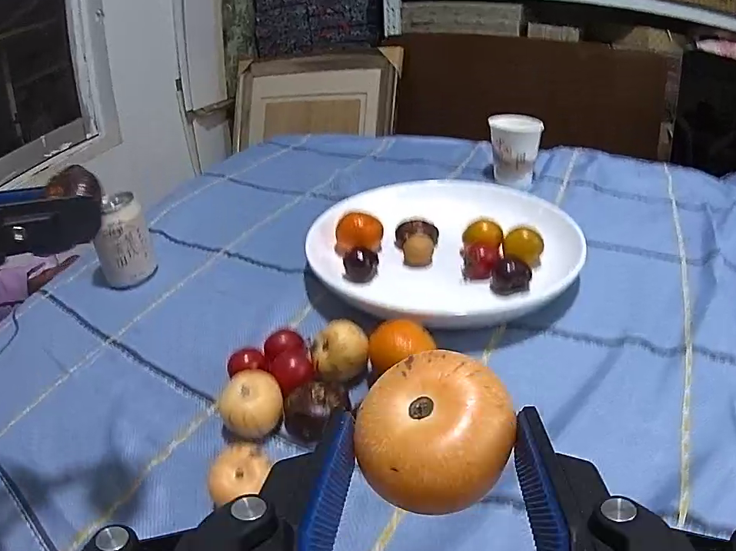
A point one quarter of the way from the red tomato @ (289, 367) toward the large orange-tan fruit @ (434, 423) lies on which side of the red tomato @ (289, 367), right or left?
Right.
Cutting a taut straight cable from the camera to each object, which object, the large orange-tan fruit @ (434, 423) or the orange @ (396, 340), gets the shorter cable?
The large orange-tan fruit.
Sorting the red tomato @ (289, 367) and the large orange-tan fruit @ (434, 423) by pixel x in ascending order, which comes first, the large orange-tan fruit @ (434, 423) or the red tomato @ (289, 367)?
The red tomato.
With a depth crop keeping only points closer than some threshold, which of the red tomato @ (289, 367) or the large orange-tan fruit @ (434, 423) could be kept while the other is removed?
The large orange-tan fruit.
